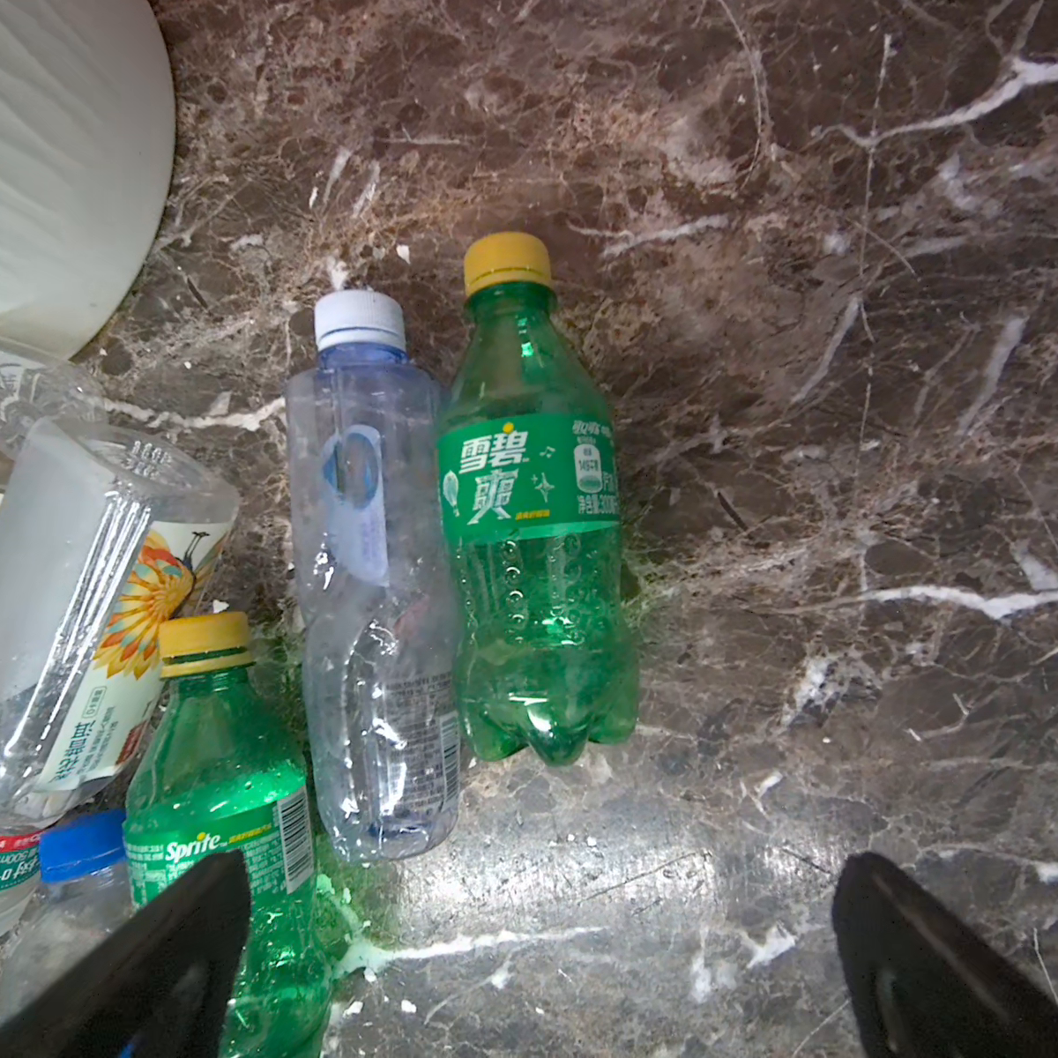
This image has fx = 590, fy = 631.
[request] How long is the green bottle at 538,548, as best you can tell?
Options: 3.1 in | 6.3 in | 1.5 in
[reply] 6.3 in
[request] Jaw opening for the green bottle at 538,548?
Options: 2.2 in | 1.4 in
[reply] 2.2 in
[request] depth of the green bottle at 538,548
Options: 7.0 in | 1.9 in | 3.6 in
[reply] 7.0 in
